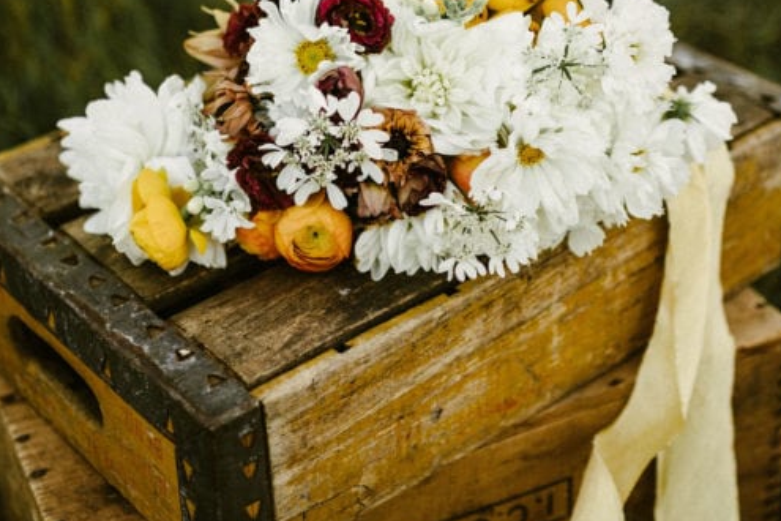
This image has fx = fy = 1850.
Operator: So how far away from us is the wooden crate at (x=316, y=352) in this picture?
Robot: 86.3 cm
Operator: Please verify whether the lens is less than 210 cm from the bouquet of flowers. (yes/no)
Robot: Yes
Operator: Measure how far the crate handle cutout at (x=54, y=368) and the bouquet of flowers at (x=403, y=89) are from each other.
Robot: 25.6 cm
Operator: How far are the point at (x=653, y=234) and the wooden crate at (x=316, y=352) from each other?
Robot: 21.2 cm
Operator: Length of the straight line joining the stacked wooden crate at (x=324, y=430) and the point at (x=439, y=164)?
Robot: 13.6 cm
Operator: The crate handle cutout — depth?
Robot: 97.4 cm
